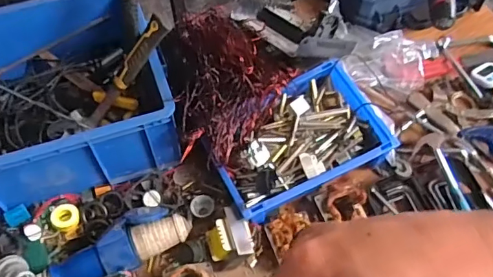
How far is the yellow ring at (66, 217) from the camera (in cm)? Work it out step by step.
Edge pixels: (49, 216), (79, 216)
Real span ≈ 5.4 cm
Span in the image = 79 - 49 = 30 px
Focal length ≈ 470 px
Depth = focal length × real span / span in the image = 470 × 5.4 / 30 = 84.6 cm
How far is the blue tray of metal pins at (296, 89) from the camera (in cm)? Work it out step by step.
Edge pixels: (221, 179), (369, 100)
Real span ≈ 30.9 cm
Span in the image = √((369 - 221)² + (179 - 100)²) = 168 px
Depth = focal length × real span / span in the image = 470 × 30.9 / 168 = 86.4 cm
